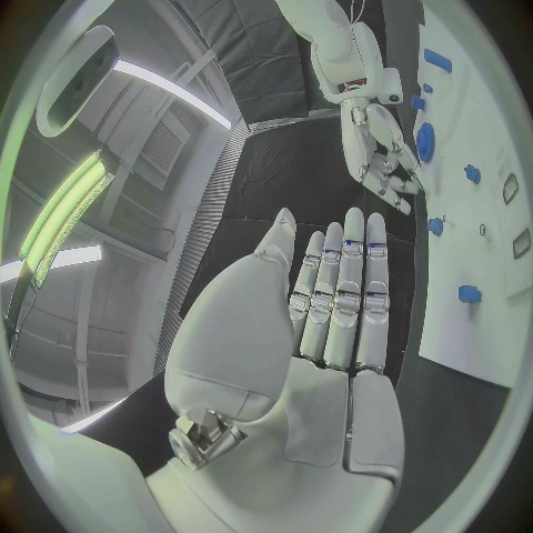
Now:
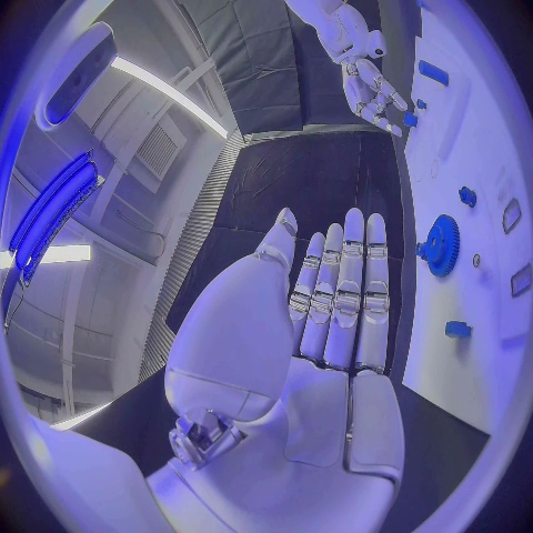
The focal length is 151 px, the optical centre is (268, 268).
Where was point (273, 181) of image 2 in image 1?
[281, 169]
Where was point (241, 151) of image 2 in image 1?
[247, 141]
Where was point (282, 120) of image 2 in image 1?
[286, 107]
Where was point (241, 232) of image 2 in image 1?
[251, 221]
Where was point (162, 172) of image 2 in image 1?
[168, 168]
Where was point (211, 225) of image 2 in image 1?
[220, 217]
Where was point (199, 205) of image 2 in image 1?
[207, 198]
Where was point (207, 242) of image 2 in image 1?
[216, 234]
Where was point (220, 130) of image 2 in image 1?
[224, 121]
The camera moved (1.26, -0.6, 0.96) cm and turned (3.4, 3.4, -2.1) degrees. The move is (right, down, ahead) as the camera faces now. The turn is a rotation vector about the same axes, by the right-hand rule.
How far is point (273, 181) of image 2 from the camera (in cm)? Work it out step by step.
In image 1: (281, 169)
Lens distortion: too large to triangulate
Estimated depth ≈ 99.2 cm
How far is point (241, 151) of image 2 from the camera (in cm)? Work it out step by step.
In image 1: (247, 141)
Lens distortion: too large to triangulate
Estimated depth ≈ 129.4 cm
